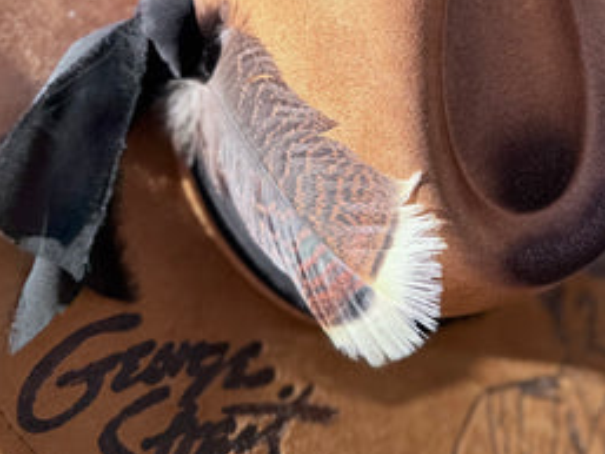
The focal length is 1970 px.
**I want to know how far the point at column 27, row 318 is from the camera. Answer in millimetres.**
637 millimetres

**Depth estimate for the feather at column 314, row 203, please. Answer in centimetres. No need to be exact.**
61 centimetres

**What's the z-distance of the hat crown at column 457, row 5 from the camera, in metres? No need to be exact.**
0.65 metres

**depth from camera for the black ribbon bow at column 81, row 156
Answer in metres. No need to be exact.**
0.64 metres

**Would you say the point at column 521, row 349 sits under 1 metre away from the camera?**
yes

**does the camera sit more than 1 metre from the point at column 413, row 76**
no

